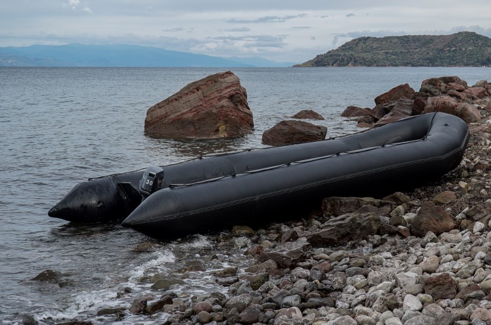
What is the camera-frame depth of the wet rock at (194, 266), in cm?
700.8
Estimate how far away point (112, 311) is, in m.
5.738
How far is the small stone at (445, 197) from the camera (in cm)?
847.7
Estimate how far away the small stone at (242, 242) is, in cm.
792.2
